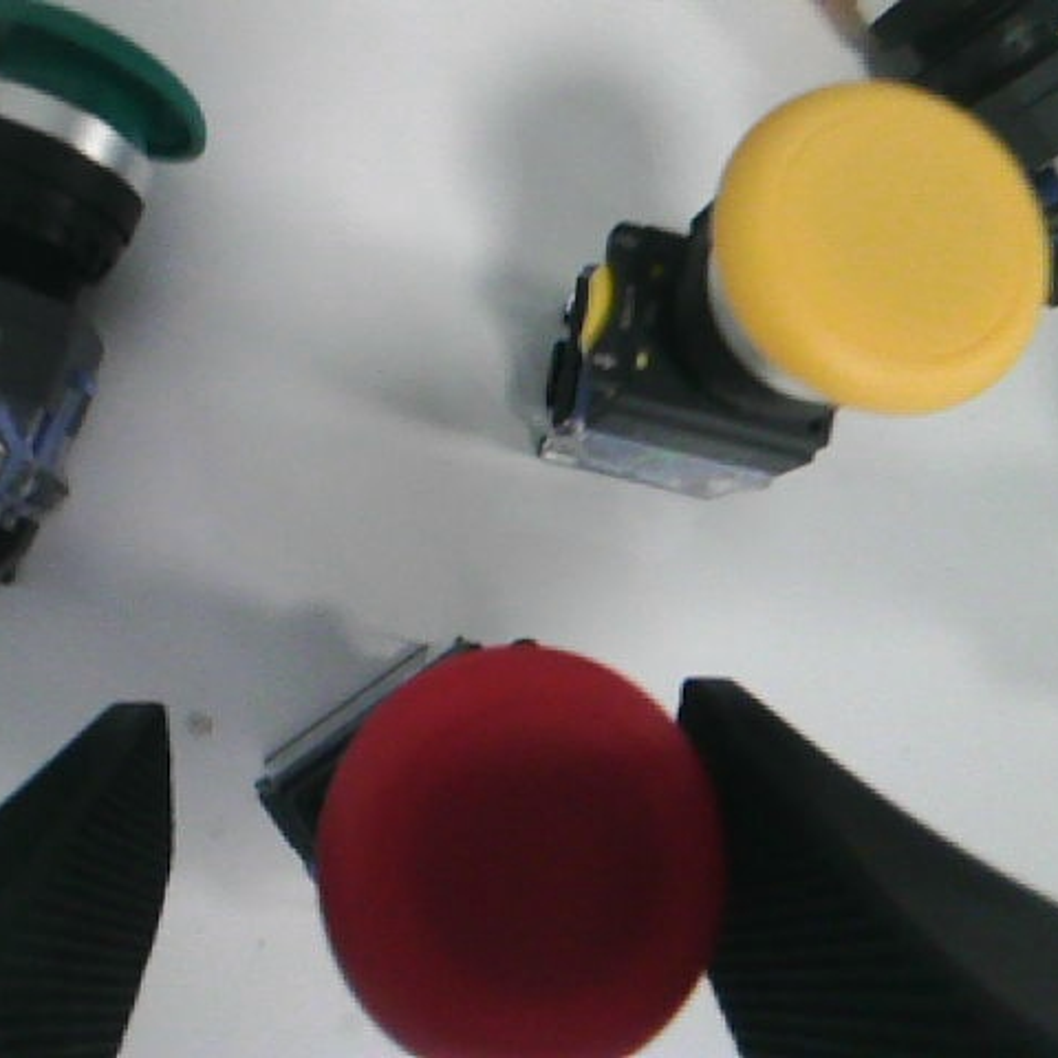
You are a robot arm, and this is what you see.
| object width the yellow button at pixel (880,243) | 0.038m. |
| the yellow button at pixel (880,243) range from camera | 0.118m. |
